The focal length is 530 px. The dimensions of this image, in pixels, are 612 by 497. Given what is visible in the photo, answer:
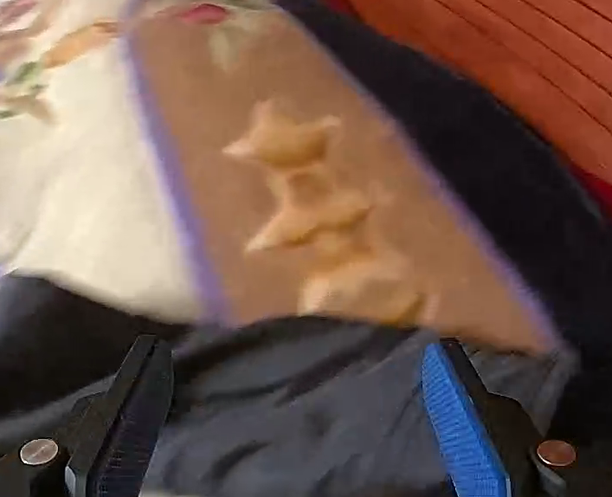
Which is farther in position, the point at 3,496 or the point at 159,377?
the point at 159,377

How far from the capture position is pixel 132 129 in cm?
40.8

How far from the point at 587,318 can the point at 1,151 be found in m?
0.474

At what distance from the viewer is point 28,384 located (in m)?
0.245

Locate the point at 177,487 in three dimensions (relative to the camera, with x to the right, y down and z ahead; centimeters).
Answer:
(-6.0, 11.4, 23.6)

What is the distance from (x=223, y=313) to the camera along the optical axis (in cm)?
30.9

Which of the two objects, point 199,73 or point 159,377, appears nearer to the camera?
point 159,377

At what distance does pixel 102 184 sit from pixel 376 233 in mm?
206

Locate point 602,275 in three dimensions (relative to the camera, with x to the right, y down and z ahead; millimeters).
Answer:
(190, 20, 313)

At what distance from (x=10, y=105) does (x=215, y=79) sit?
0.226 metres

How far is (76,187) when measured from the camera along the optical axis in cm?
39.1

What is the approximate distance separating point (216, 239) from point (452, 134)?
0.627 ft

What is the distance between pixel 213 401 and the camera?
10.01 inches

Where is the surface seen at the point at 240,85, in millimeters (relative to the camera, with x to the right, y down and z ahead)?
(-51, -127, 411)

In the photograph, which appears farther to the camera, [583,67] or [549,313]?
[583,67]

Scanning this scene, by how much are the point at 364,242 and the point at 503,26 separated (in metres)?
0.295

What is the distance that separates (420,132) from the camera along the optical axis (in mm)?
383

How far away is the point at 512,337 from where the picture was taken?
0.286m

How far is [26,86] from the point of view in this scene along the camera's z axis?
488 mm

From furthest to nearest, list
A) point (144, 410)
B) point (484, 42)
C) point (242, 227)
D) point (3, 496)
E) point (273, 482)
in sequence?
1. point (484, 42)
2. point (242, 227)
3. point (273, 482)
4. point (144, 410)
5. point (3, 496)

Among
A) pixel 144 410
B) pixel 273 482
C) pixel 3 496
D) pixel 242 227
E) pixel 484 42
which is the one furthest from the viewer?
pixel 484 42

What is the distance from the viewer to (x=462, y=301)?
302 mm

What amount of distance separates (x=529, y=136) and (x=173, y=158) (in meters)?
0.279
